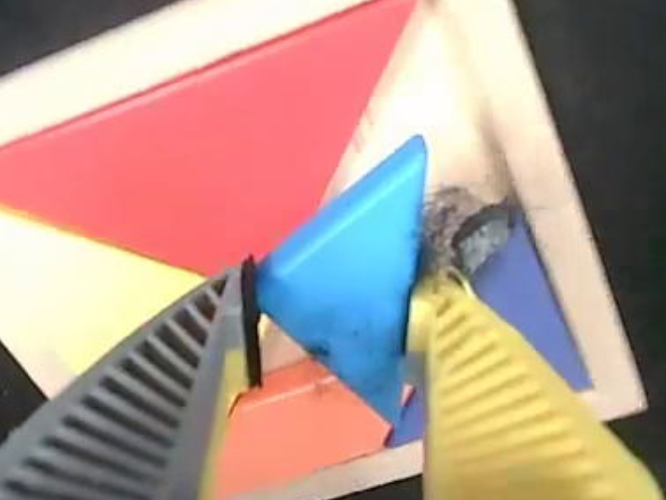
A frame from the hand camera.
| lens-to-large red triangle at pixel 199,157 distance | 6 inches |
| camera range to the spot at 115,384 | 4 inches |
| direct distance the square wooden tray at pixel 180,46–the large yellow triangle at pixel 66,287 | 2 inches |
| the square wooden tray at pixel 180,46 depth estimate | 5 inches |
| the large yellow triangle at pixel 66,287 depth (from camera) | 6 inches |
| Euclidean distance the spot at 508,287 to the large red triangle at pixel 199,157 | 3 inches |
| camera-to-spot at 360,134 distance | 6 inches |
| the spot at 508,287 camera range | 7 inches |
